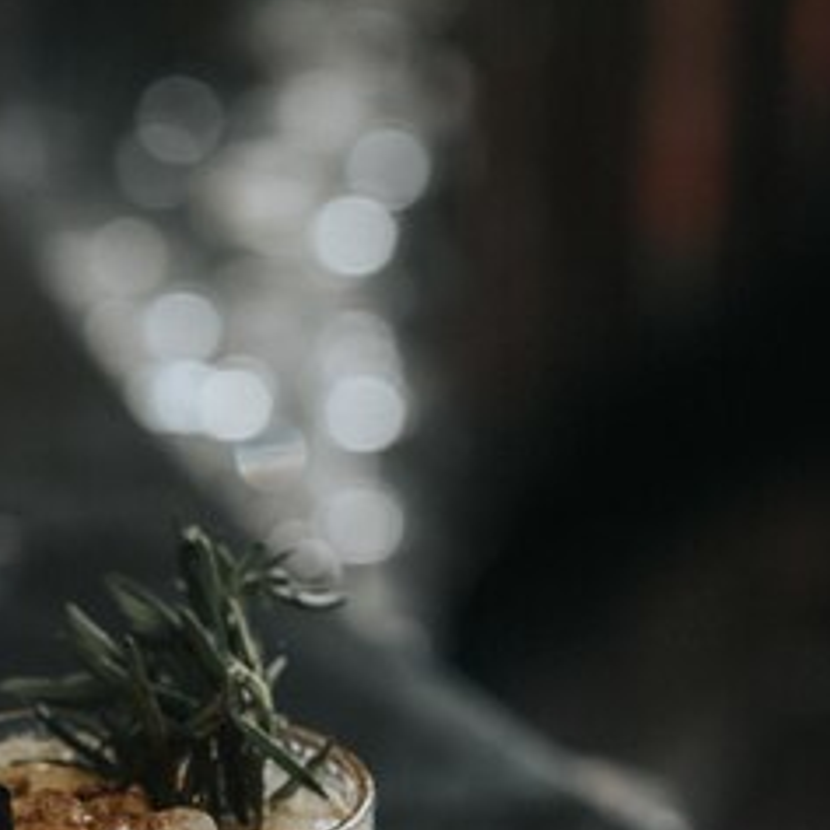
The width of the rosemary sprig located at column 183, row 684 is 1.8 in.
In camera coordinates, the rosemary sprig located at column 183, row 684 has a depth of 32.4 in.
